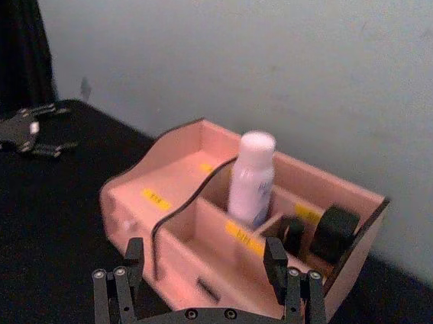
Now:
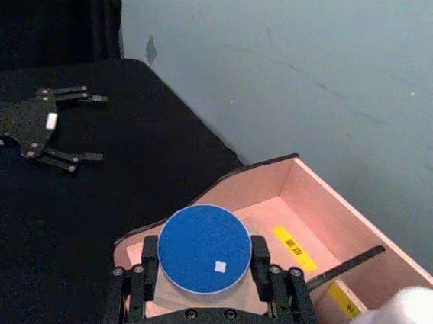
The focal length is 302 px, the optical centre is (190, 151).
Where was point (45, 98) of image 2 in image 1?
[25, 115]
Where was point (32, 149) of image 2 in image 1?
[26, 145]
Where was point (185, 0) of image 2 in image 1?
[108, 43]
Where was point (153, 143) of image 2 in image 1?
[105, 151]
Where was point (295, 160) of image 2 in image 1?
[203, 122]
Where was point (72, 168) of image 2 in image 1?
[56, 155]
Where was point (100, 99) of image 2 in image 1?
[64, 111]
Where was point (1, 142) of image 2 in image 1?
[0, 147]
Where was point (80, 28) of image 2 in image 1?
[16, 80]
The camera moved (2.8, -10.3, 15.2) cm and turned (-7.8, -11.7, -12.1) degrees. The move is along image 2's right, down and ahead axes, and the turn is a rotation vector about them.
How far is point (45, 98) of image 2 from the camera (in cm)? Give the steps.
Same point in image 1: (25, 115)
Lens distortion: small
With the camera's turn undone = (25, 115) rotated by (7.8, 11.7, 12.1) degrees = (108, 51)
Parallax in x = 108 - 45 = 63 px
Pixels from centre = 108 - 190 = -82 px
Depth = (focal length * move right - pixels from centre * move ahead) / parallax = (302 * 2.8 - (-82) * 15.2) / 63 = (845.6 - (-1246.4)) / 63 = 2092 / 63 = 33.2 cm
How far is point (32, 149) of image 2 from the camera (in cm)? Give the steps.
Same point in image 1: (26, 145)
Lens distortion: small
With the camera's turn undone = (26, 145) rotated by (7.8, 11.7, 12.1) degrees = (105, 80)
Parallax in x = 105 - 32 = 73 px
Pixels from centre = 105 - 190 = -85 px
Depth = (focal length * move right - pixels from centre * move ahead) / parallax = (302 * 2.8 - (-85) * 15.2) / 73 = (845.6 - (-1292)) / 73 = 2137.6 / 73 = 29.3 cm
